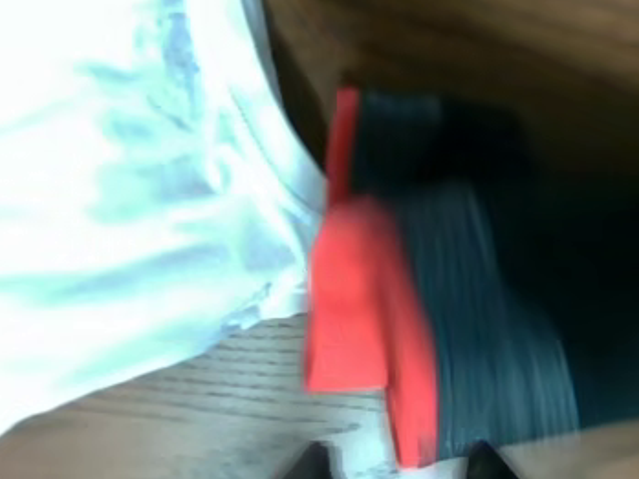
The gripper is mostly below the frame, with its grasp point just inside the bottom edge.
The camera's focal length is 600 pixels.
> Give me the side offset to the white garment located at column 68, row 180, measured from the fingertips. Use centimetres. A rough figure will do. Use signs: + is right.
-11
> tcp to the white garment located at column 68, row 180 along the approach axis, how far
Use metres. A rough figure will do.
0.13
